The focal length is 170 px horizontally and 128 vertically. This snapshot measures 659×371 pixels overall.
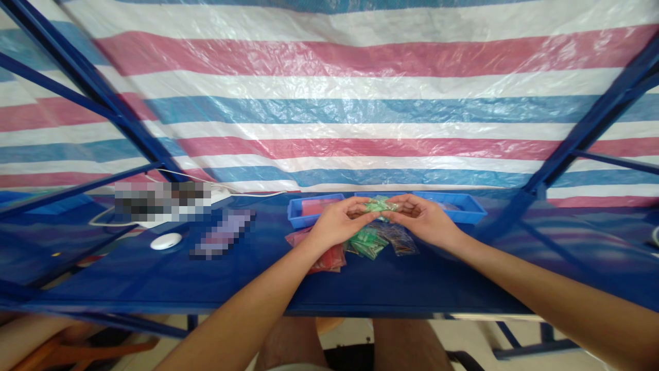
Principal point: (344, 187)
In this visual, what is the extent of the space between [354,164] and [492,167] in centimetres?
44.1

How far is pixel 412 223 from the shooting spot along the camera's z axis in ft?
0.95

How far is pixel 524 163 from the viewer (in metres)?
0.50

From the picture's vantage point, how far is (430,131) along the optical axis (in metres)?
0.50

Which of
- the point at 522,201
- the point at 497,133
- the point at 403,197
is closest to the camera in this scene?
the point at 403,197

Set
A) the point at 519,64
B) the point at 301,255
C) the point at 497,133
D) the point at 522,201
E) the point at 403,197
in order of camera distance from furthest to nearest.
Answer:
the point at 522,201 → the point at 497,133 → the point at 519,64 → the point at 403,197 → the point at 301,255

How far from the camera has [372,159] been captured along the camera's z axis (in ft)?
1.80

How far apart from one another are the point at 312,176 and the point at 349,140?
197 mm

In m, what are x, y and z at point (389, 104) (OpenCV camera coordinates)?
(0.123, -0.298, 0.455)

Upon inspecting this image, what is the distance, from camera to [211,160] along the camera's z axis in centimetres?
56.1

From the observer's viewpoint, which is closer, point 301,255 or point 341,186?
point 301,255

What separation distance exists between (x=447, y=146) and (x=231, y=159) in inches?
27.58

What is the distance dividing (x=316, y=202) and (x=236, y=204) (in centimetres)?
36.3

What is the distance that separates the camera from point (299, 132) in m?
0.49

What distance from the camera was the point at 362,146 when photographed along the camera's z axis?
51.8cm

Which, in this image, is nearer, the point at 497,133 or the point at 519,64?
the point at 519,64

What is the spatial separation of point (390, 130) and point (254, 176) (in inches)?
19.63

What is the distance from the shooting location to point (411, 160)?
55.2 cm

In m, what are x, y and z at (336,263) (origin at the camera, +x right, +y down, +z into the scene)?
(-0.012, 0.179, 0.298)

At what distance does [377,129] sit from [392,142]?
71 millimetres

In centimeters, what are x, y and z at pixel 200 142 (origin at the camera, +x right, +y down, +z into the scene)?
(-44.6, -18.6, 52.2)

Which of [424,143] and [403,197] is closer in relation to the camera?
[403,197]

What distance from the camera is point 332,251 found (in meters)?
0.32
